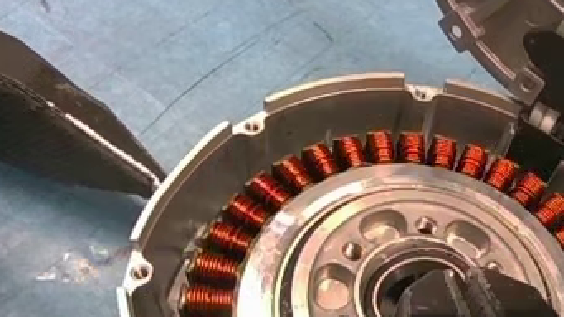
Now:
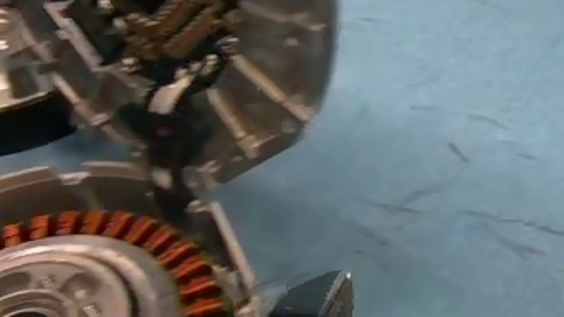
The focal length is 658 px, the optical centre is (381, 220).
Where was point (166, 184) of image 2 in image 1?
[547, 128]
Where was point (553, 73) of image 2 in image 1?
out of view
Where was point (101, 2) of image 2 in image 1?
out of view
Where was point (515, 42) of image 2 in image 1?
out of view
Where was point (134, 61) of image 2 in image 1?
out of view
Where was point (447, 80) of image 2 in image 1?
out of view
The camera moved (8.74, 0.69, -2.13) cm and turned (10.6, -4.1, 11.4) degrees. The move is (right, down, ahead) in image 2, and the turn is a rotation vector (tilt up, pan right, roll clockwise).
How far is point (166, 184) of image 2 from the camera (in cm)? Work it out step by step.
In image 1: (547, 128)
Lens distortion: small
Without the rotation = (547, 128) rotated by (-10.6, 4.1, -11.4) degrees = (586, 213)
Disparity in x = 586 − 166 = 420 px
Pixels from centre = 586 − 381 = 205 px
Depth = (focal length × move right − pixels from centre × move ahead) / disparity = (658 × 8.74 − 205 × (-2.13)) / 420 = (5750.92 − (-436.65)) / 420 = 6187.57 / 420 = 14.7 cm
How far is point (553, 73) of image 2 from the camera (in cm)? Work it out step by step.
In image 1: out of view, so can't triangulate
Depth ≈ 23.5 cm
